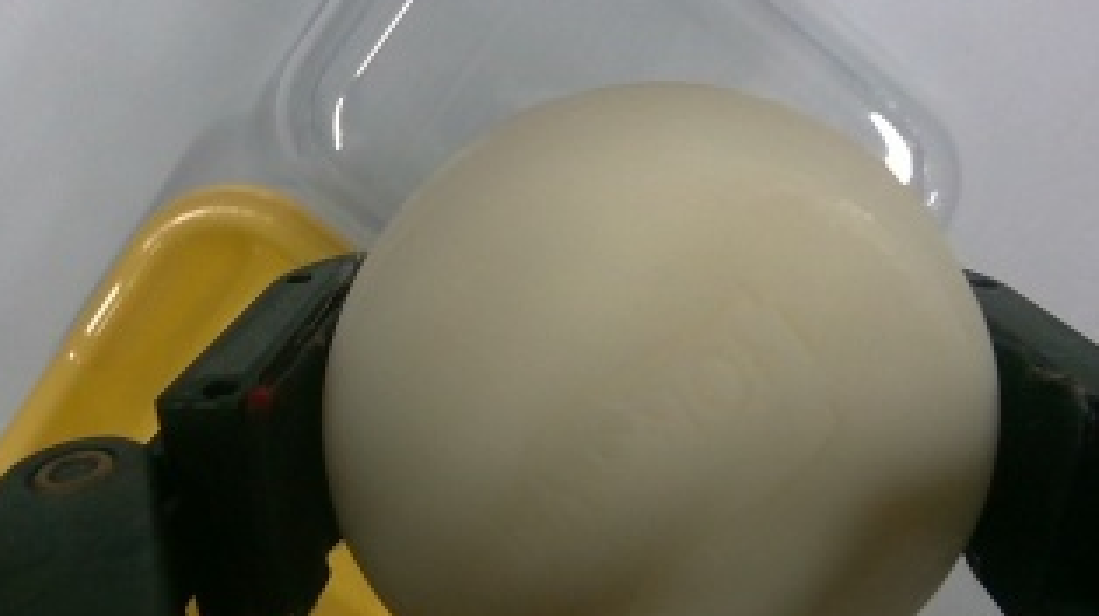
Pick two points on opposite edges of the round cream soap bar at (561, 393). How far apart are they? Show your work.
True size ~ 6.7 cm
Opposite edges: (327, 393), (995, 393)
Size in the image = 995 - 327 = 668 px
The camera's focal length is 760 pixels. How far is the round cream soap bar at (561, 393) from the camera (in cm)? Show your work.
Depth = focal length * true size / size in the image = 760 * 6.7 / 668 = 7.6 cm
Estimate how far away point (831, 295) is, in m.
0.07
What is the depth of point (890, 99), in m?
0.17
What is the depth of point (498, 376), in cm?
7.2
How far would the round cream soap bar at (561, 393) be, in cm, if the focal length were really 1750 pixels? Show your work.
Depth = focal length * true size / size in the image = 1750 * 6.7 / 668 = 17.6 cm
